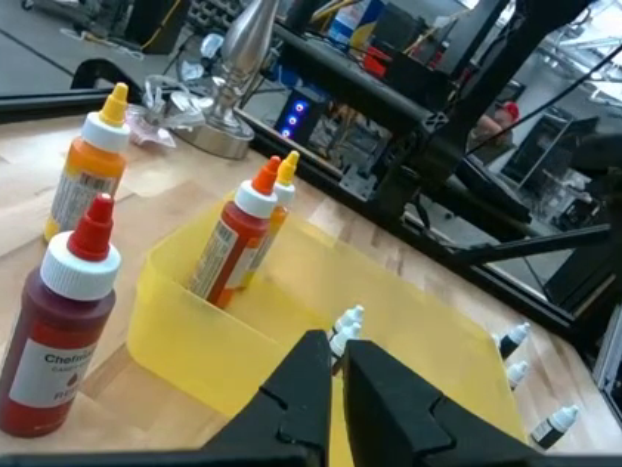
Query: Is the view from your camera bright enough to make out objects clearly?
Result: Yes, the scene is well lit and the objects are easy to make out.
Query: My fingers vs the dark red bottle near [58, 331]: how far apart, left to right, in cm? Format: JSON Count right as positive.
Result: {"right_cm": -10.7}
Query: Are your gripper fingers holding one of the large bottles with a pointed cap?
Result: No, none of those bottles is in my gripper.
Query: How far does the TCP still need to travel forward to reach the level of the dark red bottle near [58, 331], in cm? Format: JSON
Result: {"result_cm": 7.6}
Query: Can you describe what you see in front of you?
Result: I see a yellow bin on a light wooden tabletop with red and orange bottles in and around it, several small white-capped bottles, my black gripper at the bottom, and a cluttered workspace behind.
